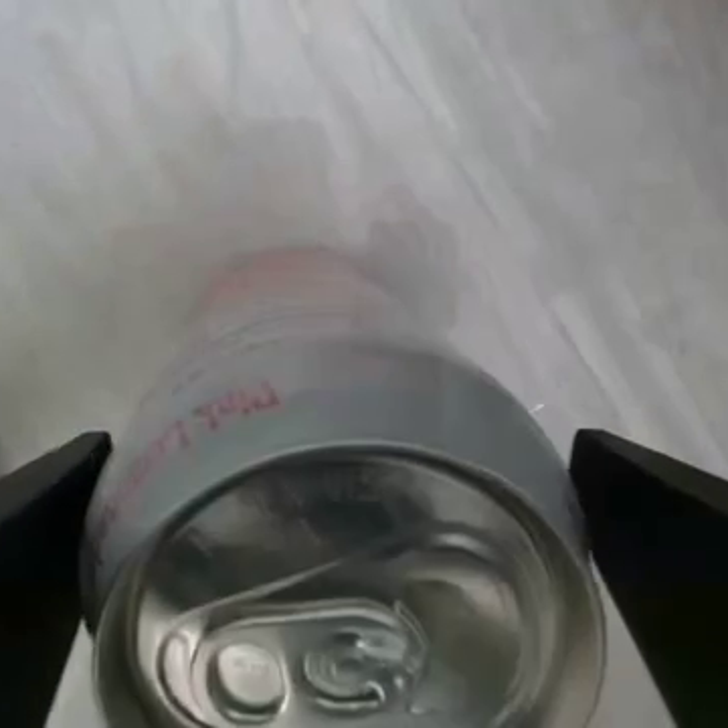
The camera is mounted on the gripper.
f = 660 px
Input: How much lateral travel brings the tool tip in line with the pink-and-silver can at (336, 528)?
Output: left 0.5 cm
